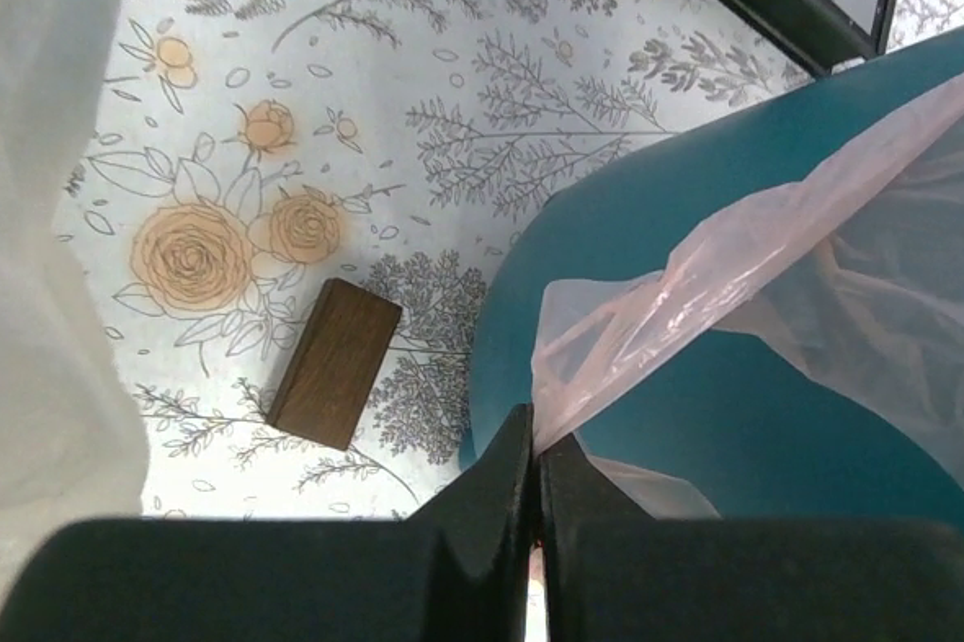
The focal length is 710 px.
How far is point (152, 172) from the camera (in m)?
0.242
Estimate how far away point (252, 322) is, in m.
0.260
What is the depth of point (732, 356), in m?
0.170
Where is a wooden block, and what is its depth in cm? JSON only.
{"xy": [332, 363], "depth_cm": 26.2}
